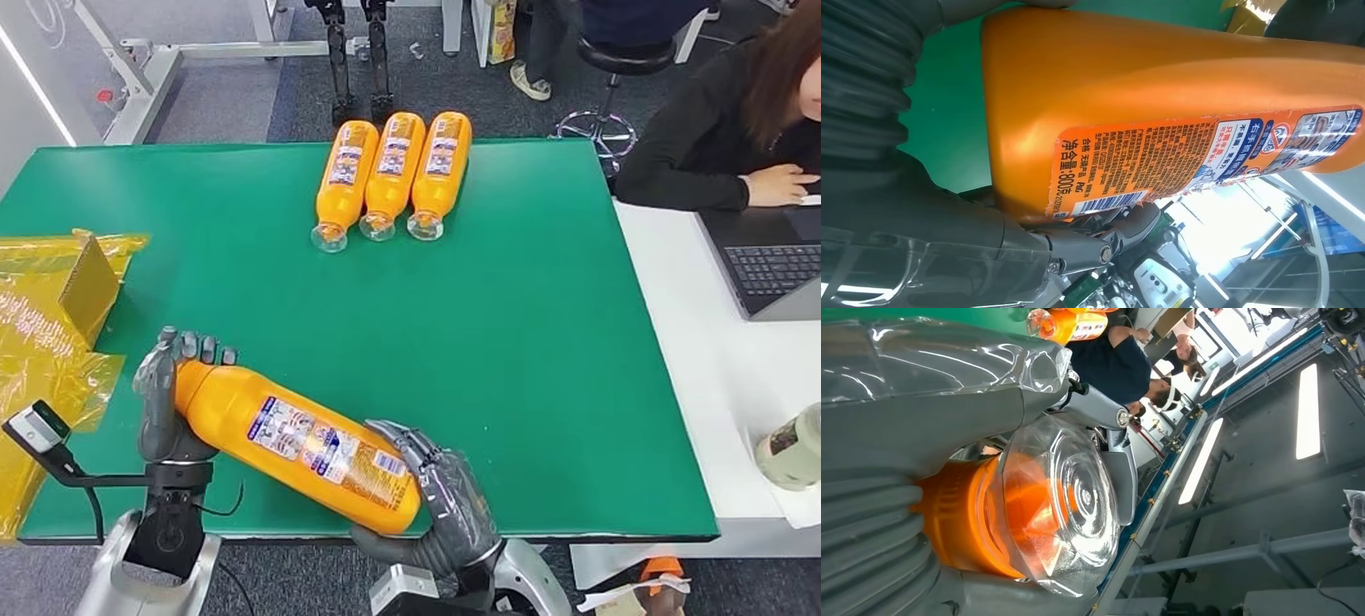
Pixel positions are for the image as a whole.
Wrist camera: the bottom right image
Find the distance between the spot at [1128, 396] and the camera. [meters]
1.67 m, roughly.

